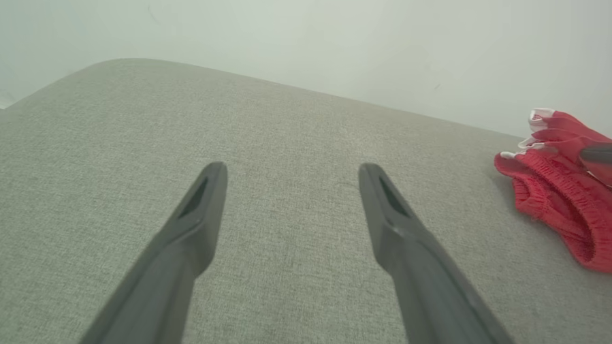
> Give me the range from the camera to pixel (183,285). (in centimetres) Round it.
Depth: 7 cm.
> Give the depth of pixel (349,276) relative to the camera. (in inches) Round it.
It's about 9 in away.
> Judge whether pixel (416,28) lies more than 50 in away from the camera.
nope
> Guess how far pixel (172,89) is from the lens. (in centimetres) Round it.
Somewhere near 40 cm.
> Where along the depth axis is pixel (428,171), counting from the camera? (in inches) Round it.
Close to 14 in.
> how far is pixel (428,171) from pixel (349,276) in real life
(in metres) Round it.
They're about 0.17 m apart.
